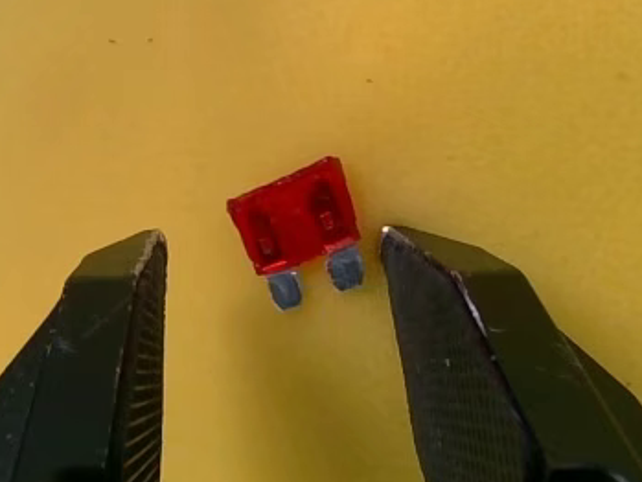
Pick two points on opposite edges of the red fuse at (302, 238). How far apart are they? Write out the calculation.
Actual size ≈ 1.7 cm
Opposite edges: (252, 261), (353, 216)
Size in pixels = √((353 − 252)² + (261 − 216)²) = 111 px
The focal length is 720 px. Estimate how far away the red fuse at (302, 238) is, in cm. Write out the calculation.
Distance from the camera = focal length × actual size / size in pixels = 720 × 1.7 / 111 = 11.0 cm
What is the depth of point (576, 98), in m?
0.095
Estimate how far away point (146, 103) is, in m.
0.140
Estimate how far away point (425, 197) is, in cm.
10.4
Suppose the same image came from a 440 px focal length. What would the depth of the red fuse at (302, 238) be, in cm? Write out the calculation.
Distance from the camera = focal length × actual size / size in pixels = 440 × 1.7 / 111 = 6.7 cm
